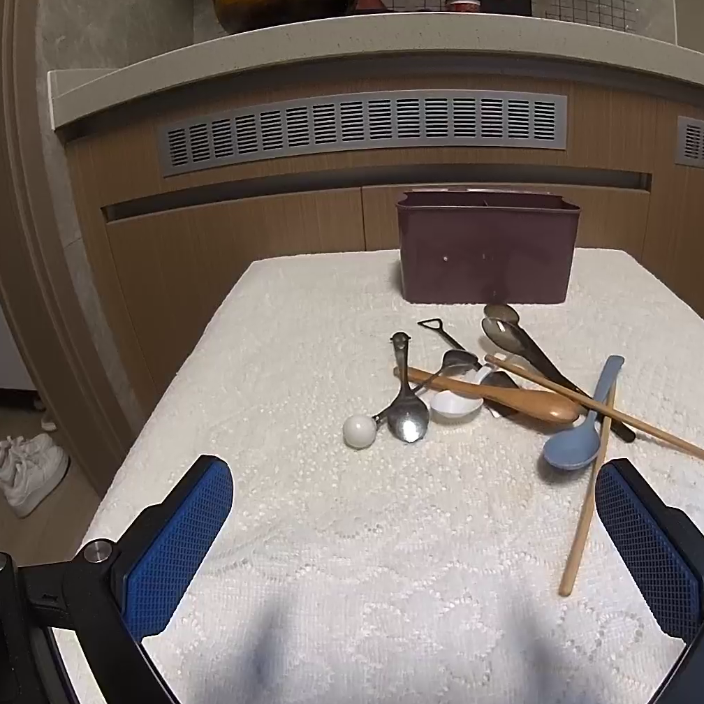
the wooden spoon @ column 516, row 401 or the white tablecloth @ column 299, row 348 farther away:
white tablecloth
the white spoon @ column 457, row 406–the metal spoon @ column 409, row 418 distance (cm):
3.5
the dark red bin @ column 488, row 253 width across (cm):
17.9
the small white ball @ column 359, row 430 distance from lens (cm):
27.0
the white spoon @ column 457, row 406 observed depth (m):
0.296
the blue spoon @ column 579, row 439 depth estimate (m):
0.258
